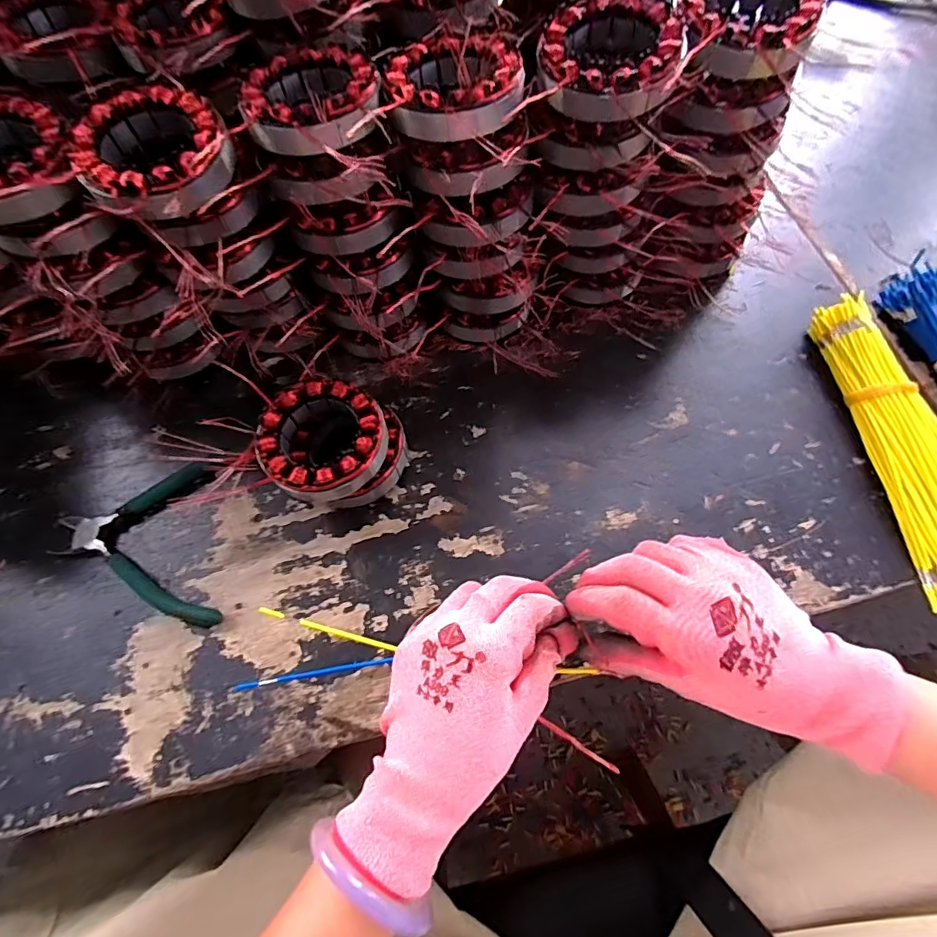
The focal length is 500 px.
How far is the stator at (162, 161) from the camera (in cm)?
30.6
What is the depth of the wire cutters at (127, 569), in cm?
37.0
